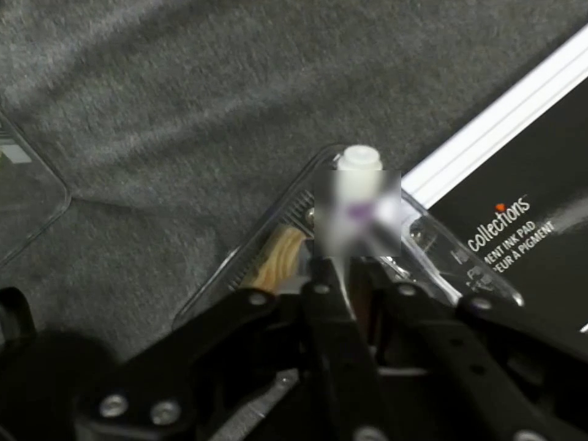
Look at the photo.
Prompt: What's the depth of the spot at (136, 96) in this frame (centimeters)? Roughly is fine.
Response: Maybe 24 cm.

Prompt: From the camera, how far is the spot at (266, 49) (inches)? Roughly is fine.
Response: Close to 10 in.

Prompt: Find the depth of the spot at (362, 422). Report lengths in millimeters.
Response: Maybe 73 mm.

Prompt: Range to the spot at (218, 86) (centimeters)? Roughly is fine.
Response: About 24 cm from the camera.

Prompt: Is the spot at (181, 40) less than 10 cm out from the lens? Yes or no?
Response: No.

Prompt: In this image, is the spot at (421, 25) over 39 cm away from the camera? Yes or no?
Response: No.

